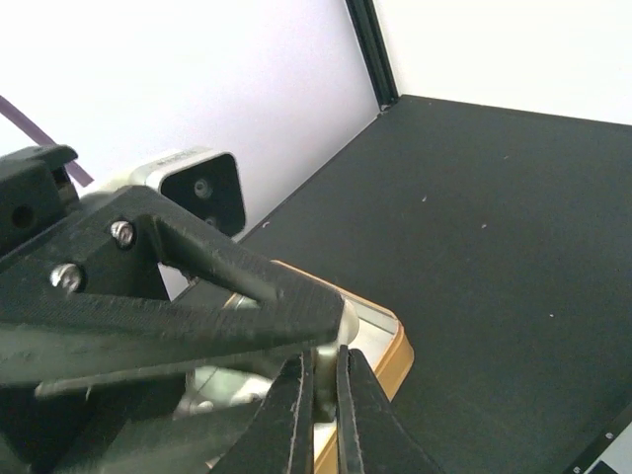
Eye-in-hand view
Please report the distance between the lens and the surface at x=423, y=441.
301 millimeters
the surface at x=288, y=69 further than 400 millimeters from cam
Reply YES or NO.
YES
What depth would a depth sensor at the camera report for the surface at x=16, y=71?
405 millimeters
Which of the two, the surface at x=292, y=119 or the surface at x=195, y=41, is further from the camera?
the surface at x=292, y=119
